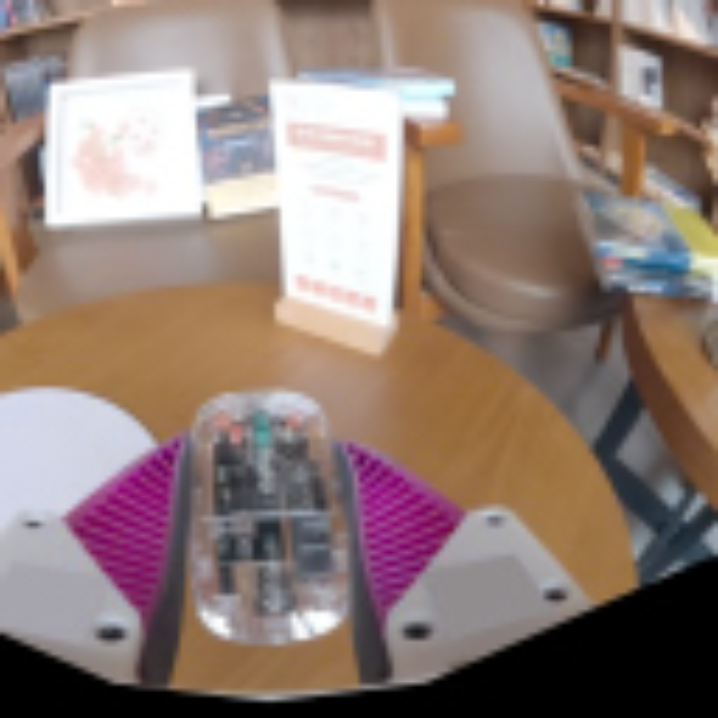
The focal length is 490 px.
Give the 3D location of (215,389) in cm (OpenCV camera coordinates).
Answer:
(-11.4, 2.7, 38.8)

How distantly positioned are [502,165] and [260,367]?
849 millimetres

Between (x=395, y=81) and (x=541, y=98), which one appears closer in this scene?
(x=395, y=81)

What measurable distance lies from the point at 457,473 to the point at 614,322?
1113mm

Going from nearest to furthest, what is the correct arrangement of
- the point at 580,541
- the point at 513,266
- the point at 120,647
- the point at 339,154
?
the point at 120,647
the point at 580,541
the point at 339,154
the point at 513,266

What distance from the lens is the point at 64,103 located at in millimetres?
726

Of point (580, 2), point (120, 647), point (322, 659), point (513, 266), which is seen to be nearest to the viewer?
point (120, 647)

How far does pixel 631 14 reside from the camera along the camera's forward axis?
1.60 meters

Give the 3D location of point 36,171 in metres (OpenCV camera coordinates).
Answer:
(-1.205, -0.670, 1.458)

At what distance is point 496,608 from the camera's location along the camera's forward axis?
0.254 ft

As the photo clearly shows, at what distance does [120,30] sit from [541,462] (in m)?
1.03

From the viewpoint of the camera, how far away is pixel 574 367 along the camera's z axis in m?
1.31

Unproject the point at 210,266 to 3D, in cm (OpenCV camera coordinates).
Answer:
(-22.3, -13.7, 71.0)

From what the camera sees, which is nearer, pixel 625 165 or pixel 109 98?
pixel 109 98

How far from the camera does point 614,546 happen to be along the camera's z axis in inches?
11.29

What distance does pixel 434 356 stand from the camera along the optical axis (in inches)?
16.98

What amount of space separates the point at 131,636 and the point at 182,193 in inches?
34.34

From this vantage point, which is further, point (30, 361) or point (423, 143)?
point (423, 143)

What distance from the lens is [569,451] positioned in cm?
35.3

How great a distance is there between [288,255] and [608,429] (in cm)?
68.1

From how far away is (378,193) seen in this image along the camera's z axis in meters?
0.35

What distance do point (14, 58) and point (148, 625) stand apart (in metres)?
2.22

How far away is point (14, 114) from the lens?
1391 millimetres
